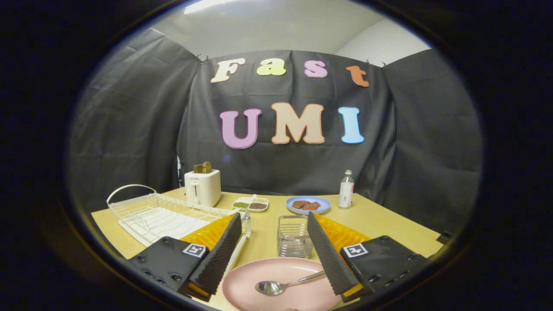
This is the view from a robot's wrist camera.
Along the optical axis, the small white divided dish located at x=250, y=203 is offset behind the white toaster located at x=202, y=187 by 11.7 centimetres.
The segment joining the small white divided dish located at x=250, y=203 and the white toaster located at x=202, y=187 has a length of 23.5 centimetres.
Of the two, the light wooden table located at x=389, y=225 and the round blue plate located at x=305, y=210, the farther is the round blue plate.
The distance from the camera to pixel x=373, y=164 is 87.6 centimetres.
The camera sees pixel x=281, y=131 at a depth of 90.0 centimetres.
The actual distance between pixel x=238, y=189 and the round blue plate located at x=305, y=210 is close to 56.1 centimetres.
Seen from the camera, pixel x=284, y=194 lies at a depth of 93.8 centimetres.
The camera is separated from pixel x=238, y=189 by 94.4 centimetres.
